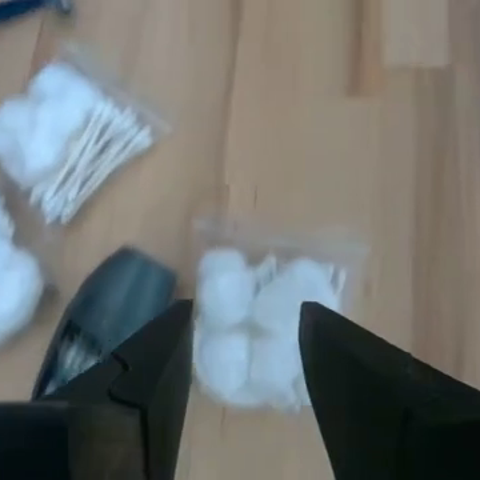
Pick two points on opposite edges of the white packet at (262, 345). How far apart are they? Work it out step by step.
True span: about 9.4 cm
Endpoints: (252, 407), (281, 235)
Span in the image = sqrt((281 - 252)^2 + (407 - 235)^2) = 174 px
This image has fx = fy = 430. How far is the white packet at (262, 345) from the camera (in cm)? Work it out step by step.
Depth = focal length * true span / span in the image = 430 * 9.4 / 174 = 23.2 cm
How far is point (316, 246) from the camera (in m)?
0.245
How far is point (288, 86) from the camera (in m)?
0.273
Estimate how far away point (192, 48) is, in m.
0.284
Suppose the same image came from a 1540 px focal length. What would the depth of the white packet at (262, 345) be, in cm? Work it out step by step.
Depth = focal length * true span / span in the image = 1540 * 9.4 / 174 = 83.2 cm
